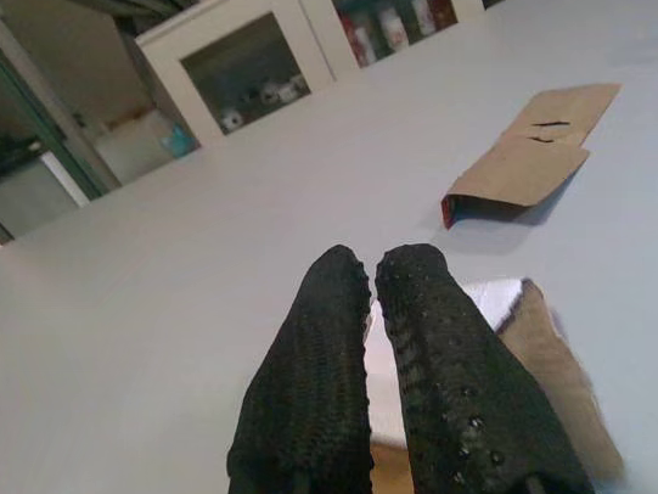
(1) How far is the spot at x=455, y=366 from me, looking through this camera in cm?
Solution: around 6.4 cm
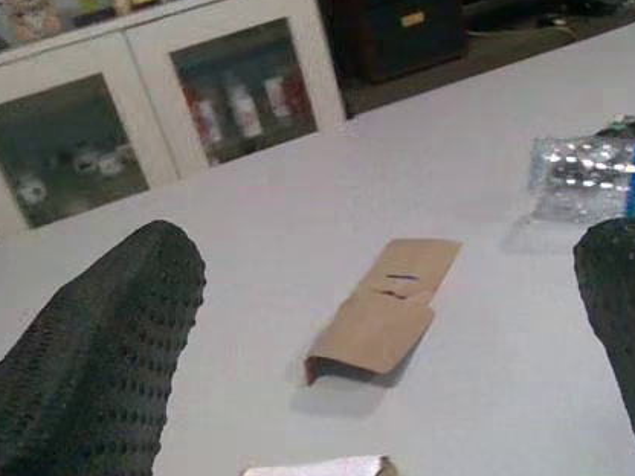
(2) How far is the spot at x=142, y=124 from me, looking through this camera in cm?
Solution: around 110.3 cm
